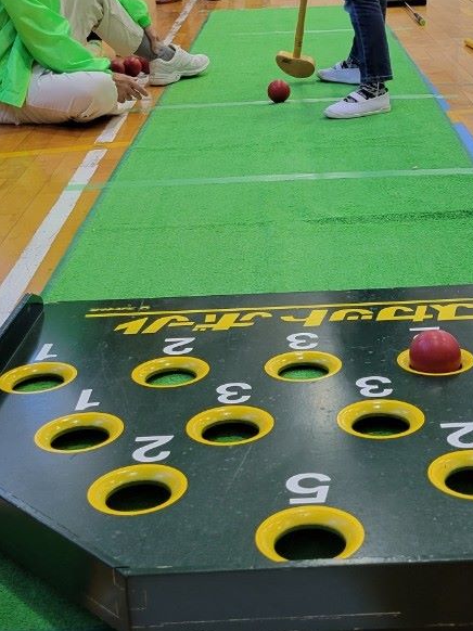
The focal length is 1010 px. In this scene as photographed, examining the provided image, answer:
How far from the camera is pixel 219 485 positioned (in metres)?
1.47

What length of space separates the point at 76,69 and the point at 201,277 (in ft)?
5.50

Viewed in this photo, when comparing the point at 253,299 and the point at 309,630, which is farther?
the point at 253,299

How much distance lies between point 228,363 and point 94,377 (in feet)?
0.77

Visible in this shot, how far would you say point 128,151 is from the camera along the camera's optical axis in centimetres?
352

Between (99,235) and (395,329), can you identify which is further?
(99,235)

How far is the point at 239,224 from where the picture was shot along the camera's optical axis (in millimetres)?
2708

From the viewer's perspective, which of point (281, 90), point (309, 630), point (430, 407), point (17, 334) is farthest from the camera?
point (281, 90)

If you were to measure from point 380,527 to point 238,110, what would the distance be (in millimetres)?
2855

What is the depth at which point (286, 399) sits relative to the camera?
1.68 meters

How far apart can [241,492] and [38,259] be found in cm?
132

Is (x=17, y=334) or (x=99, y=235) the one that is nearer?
(x=17, y=334)

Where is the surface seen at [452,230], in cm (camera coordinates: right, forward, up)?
(55, 254, 22)

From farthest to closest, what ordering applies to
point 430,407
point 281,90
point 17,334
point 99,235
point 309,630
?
point 281,90
point 99,235
point 17,334
point 430,407
point 309,630

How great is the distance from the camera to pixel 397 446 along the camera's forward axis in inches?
60.3

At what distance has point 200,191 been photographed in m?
3.03

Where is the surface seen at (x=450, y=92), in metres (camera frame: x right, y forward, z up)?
(0.88, 4.01, 0.91)

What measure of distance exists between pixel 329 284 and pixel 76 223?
89 centimetres

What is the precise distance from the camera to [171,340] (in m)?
1.92

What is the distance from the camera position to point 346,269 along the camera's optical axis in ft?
7.68

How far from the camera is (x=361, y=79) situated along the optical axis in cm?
378

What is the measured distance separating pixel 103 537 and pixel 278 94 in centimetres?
285

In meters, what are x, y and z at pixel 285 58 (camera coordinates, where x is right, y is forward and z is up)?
(0.21, 4.16, 1.09)
